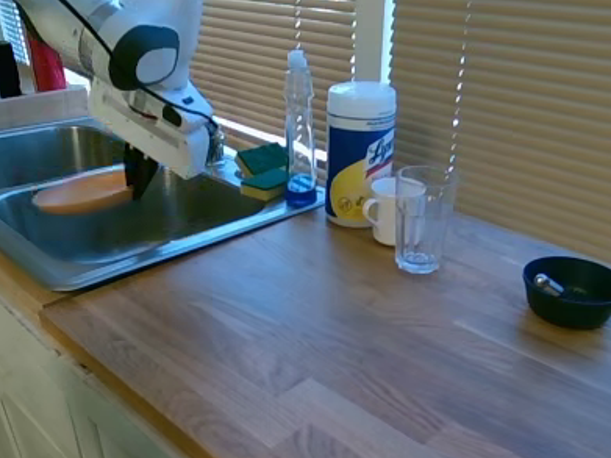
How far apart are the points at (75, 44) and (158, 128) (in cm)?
17.8
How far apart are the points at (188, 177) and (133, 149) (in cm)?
10.6
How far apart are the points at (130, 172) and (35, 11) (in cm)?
28.0
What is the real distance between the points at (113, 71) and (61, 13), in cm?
8.7
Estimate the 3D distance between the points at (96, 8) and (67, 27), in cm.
4.0
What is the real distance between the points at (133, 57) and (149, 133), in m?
0.186
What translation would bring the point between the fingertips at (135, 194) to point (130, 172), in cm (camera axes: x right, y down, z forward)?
0.3, -2.7, -3.4
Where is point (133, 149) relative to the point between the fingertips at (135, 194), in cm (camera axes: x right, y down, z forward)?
1.6, -5.6, -6.2
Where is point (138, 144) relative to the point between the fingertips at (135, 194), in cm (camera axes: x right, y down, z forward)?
2.8, -5.8, -8.1
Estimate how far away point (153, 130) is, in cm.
88.3
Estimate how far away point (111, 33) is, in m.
0.696
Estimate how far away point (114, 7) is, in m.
0.705
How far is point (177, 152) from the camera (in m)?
0.880
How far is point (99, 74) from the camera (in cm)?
73.0
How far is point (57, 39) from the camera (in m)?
0.726
